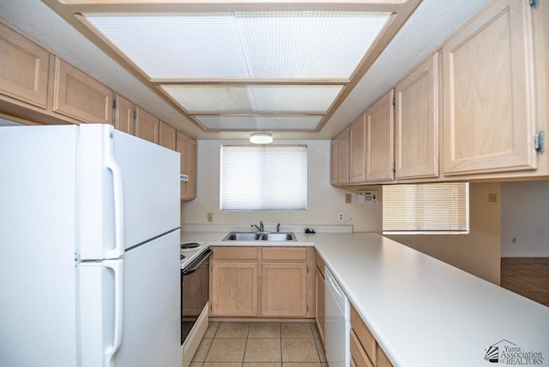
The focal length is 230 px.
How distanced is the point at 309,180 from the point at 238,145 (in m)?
1.09

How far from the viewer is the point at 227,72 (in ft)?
4.22

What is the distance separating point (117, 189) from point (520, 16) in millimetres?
1445

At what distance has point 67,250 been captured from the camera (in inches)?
34.6

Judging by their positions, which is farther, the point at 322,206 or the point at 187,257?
the point at 322,206

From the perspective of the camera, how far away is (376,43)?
1.02 metres

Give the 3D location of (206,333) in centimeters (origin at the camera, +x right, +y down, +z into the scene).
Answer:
(-70, 153, 236)

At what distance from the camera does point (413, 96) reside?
1223 mm

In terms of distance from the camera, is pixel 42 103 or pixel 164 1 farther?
pixel 42 103

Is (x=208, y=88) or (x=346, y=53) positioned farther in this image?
(x=208, y=88)

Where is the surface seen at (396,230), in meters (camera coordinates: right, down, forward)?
(1.79, 0.69, 3.38)

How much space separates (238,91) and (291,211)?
1.96 meters

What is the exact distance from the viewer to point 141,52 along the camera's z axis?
1.11 metres

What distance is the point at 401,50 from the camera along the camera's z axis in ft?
3.59

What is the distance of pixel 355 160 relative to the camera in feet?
6.98

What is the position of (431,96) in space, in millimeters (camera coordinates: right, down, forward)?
(727, -400, 1065)

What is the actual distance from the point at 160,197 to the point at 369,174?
4.86ft

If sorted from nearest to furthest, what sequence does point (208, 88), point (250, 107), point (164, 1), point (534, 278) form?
point (164, 1) → point (208, 88) → point (250, 107) → point (534, 278)

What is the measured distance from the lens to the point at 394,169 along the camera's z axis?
1433 millimetres

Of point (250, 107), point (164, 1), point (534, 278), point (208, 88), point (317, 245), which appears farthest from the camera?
point (534, 278)

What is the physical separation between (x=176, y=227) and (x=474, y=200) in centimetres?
415

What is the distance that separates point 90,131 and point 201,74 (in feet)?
2.17

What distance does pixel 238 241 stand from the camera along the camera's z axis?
254 cm
